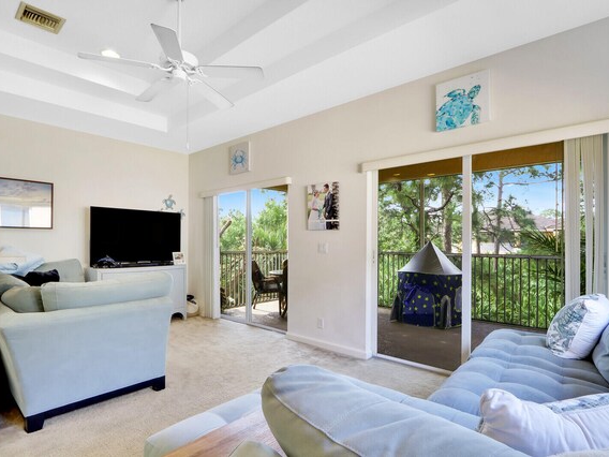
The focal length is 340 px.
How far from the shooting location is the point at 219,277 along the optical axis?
5.29 meters

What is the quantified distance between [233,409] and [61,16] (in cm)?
321

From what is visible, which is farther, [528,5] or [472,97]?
[472,97]

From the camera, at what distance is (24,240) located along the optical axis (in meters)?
3.99

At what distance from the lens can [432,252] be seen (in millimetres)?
3156

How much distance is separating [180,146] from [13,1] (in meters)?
2.79

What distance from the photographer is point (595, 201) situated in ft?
7.57

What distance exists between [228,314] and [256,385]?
260 cm

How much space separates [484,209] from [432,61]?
4.23 feet

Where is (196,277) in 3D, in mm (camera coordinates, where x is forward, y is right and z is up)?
(5486, -1765, -799)

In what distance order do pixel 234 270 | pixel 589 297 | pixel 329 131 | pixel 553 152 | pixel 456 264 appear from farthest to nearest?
pixel 234 270 > pixel 329 131 > pixel 456 264 > pixel 553 152 > pixel 589 297

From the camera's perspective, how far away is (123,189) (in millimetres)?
4903

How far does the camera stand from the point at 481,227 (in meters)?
2.88

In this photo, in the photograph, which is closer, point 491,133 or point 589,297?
point 589,297

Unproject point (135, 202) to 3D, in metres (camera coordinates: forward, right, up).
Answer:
(5.02, -2.54, 0.39)

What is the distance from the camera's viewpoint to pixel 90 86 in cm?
369

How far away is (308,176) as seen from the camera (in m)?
3.94

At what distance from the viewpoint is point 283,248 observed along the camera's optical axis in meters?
4.52

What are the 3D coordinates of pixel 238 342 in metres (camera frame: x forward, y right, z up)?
(3.90, -0.77, -1.33)

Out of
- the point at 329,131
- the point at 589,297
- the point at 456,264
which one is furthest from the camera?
the point at 329,131

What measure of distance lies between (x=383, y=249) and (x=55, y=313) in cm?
277

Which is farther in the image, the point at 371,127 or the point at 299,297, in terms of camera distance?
the point at 299,297

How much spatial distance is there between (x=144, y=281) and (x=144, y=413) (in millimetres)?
904
